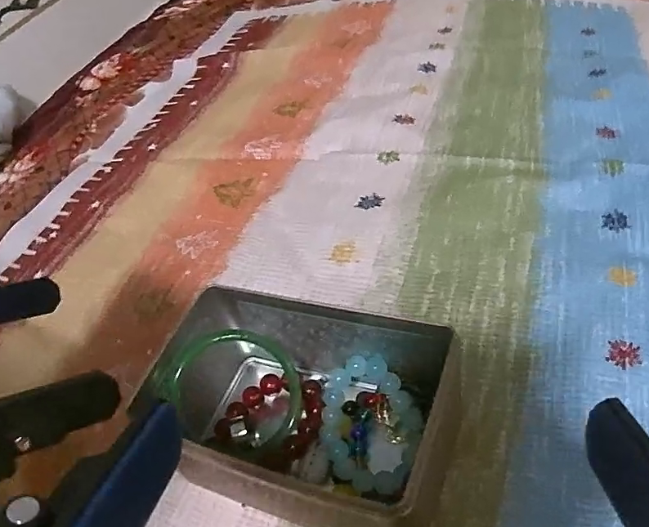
**Question:** How far is pixel (x=54, y=328) from me, looking through this camera?
a: 19.0 centimeters
b: 38.5 centimeters
**Answer:** b: 38.5 centimeters

**Question:** between pixel (x=239, y=384) and pixel (x=426, y=252) which is further from camera
a: pixel (x=426, y=252)
b: pixel (x=239, y=384)
**Answer:** a: pixel (x=426, y=252)

**Question:** What's the camera's distance to pixel (x=602, y=9)?
a: 27.3 centimeters
b: 55.9 centimeters
**Answer:** b: 55.9 centimeters

**Question:** Which object, pixel (x=208, y=185) or pixel (x=351, y=296), has more distance to the camera?
a: pixel (x=351, y=296)
b: pixel (x=208, y=185)
**Answer:** b: pixel (x=208, y=185)

